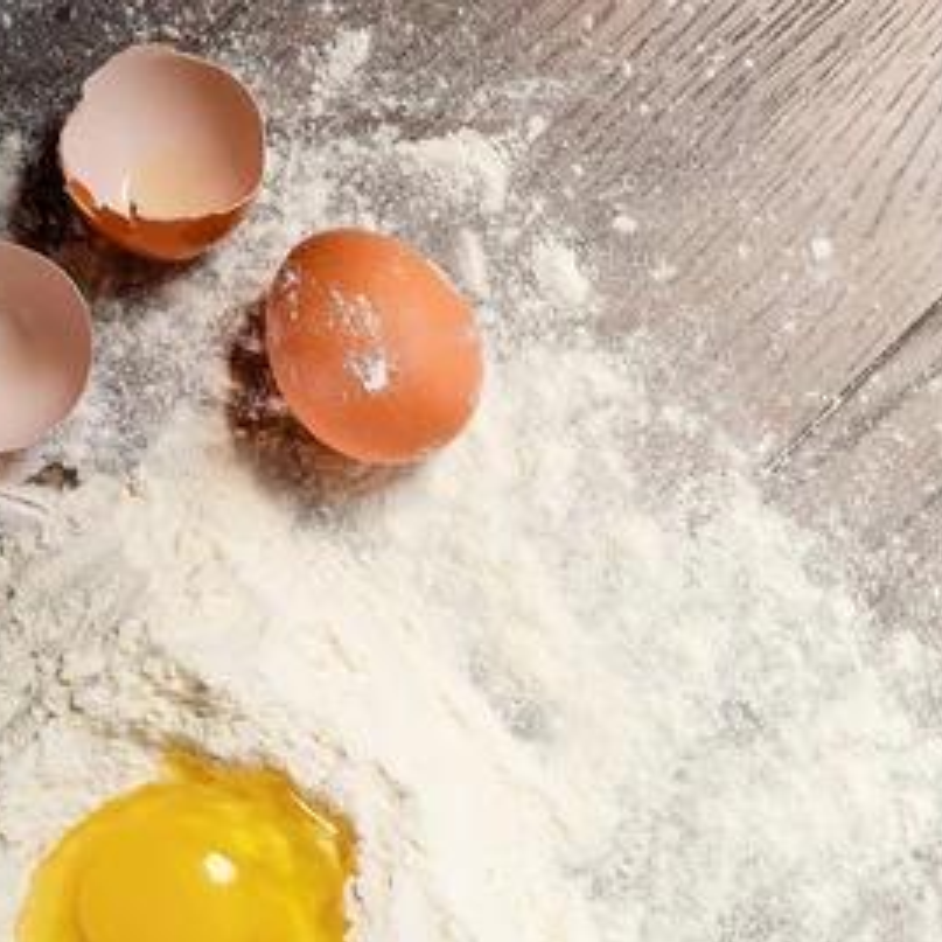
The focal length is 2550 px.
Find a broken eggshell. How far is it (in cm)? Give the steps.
Position in the image: (162, 152)
Edge pixels: (148, 47), (180, 260)
Size in pixels = √((180 - 148)² + (260 - 47)²) = 215 px
Physical size ≈ 4.3 cm
Depth = focal length · physical size / size in pixels = 2550 · 4.3 / 215 = 51.0 cm
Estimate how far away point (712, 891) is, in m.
0.533
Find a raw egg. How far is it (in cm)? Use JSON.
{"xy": [183, 933], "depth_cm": 50.2}
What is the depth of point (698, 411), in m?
0.534
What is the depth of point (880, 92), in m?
0.540
